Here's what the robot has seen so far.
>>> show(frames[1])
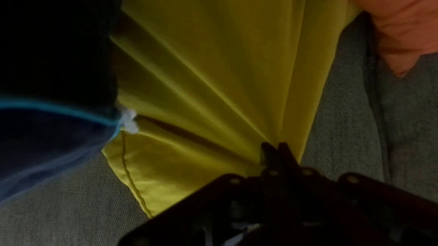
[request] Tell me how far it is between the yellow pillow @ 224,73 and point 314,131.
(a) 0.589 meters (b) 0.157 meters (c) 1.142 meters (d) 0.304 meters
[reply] b
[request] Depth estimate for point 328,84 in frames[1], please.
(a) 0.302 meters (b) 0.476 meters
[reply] a
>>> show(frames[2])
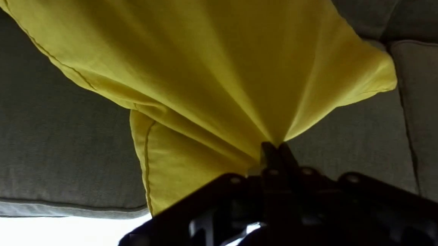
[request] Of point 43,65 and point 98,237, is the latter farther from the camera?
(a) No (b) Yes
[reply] b
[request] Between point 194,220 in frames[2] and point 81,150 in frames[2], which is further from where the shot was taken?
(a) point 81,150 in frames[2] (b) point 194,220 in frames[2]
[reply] a
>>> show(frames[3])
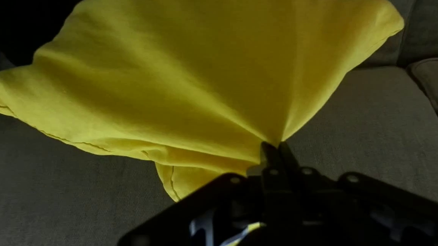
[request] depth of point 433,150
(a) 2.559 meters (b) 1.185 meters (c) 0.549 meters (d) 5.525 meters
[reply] c
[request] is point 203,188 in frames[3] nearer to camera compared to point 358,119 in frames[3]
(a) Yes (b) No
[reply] a
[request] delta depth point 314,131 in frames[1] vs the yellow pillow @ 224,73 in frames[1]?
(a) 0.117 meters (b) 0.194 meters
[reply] a
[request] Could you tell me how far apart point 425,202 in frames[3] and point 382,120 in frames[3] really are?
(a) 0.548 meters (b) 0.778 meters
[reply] a
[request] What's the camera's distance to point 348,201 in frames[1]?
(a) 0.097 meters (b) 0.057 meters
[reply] a
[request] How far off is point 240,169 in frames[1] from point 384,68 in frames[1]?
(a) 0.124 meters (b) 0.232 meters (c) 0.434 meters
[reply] b
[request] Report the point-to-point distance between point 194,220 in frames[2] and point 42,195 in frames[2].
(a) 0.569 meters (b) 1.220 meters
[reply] a
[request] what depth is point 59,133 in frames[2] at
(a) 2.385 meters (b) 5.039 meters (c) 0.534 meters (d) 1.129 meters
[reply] c
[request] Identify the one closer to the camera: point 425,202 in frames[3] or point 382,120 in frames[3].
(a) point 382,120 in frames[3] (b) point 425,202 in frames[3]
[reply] b
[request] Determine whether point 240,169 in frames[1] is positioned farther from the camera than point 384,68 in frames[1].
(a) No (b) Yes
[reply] a
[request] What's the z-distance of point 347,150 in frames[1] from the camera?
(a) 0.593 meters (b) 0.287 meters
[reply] b
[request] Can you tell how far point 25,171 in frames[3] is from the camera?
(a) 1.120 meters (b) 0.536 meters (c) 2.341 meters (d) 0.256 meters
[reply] b
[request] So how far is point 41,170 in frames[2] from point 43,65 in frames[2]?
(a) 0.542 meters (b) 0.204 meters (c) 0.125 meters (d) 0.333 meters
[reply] b
